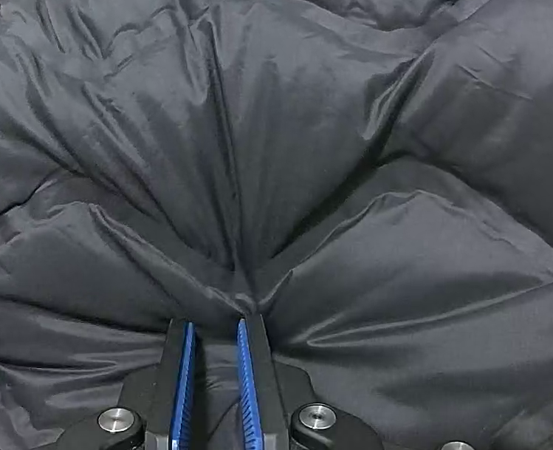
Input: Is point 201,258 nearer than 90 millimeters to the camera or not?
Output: no
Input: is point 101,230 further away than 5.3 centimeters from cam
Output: yes
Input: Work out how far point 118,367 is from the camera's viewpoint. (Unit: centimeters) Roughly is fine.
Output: The depth is 12 centimeters.
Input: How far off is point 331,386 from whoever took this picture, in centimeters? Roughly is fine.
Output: It's roughly 12 centimeters from the lens.
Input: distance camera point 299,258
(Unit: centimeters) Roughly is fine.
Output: 13 centimeters from the camera.
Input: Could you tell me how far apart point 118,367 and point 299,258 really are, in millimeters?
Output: They're about 61 millimeters apart.
